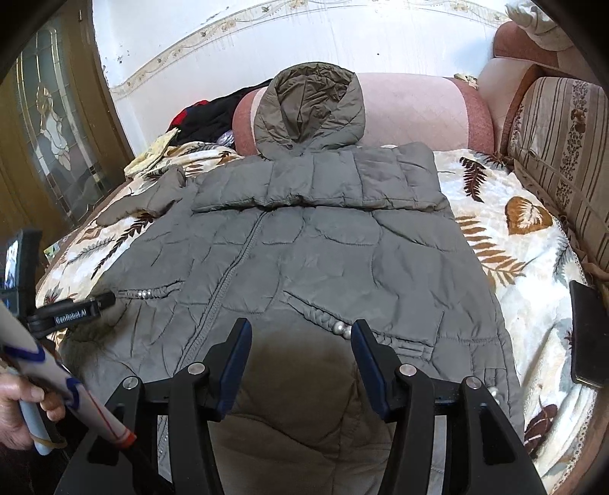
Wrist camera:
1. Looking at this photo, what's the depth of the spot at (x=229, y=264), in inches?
10.2 inches.
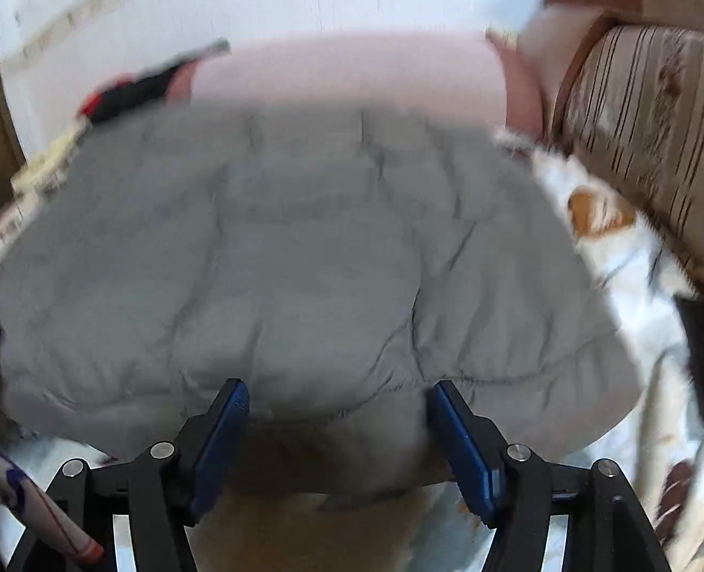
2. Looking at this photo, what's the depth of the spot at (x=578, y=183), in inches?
15.5 inches.
